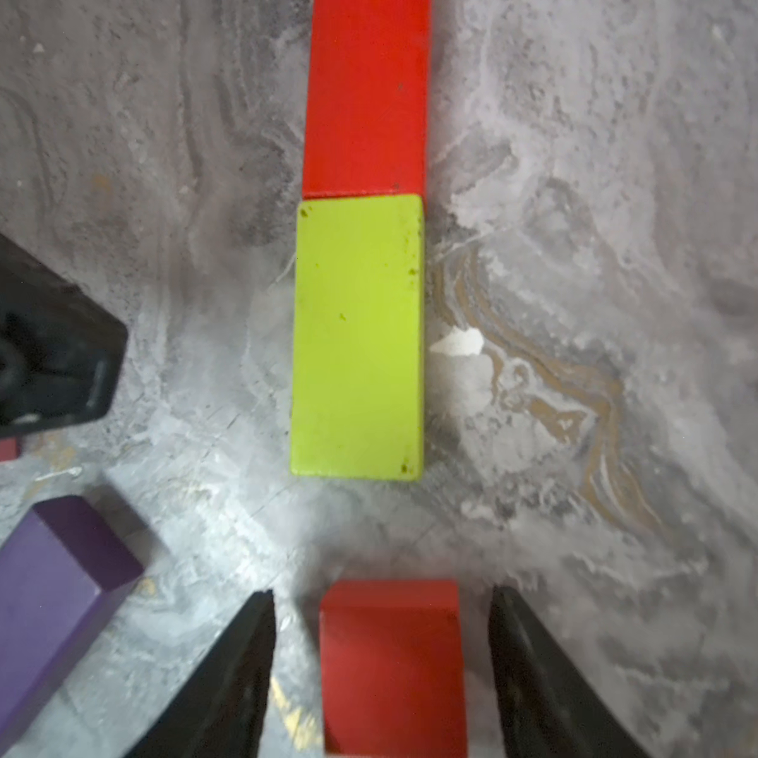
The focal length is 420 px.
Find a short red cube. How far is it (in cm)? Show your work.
Pixel: (391, 662)
Edge pixels: (321, 668), (463, 668)
Apparent span = 463 − 321 = 142 px
Actual span ≈ 3.0 cm
Distance from the camera = focal length × actual span / apparent span = 420 × 3.0 / 142 = 8.9 cm
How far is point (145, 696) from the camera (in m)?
0.111
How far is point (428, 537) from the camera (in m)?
0.104
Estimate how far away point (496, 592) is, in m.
0.095
